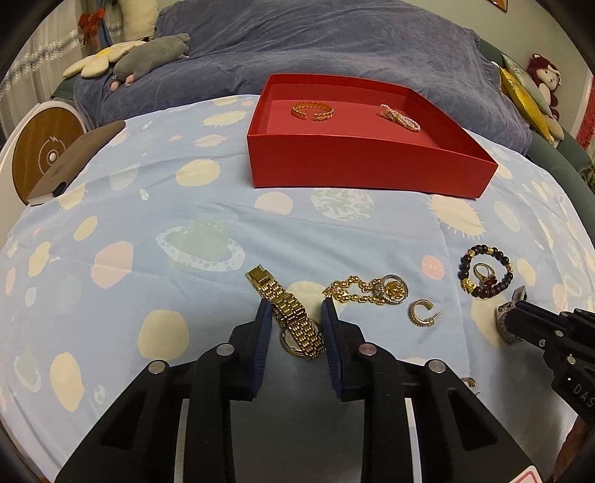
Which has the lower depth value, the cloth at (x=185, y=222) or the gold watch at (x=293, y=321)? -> The gold watch.
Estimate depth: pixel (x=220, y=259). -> ~14.3 cm.
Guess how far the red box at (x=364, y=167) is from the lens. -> ~17.1 cm.
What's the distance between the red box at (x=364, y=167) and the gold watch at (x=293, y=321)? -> ~12.9 cm.
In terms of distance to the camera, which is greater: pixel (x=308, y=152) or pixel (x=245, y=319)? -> Pixel (x=308, y=152).
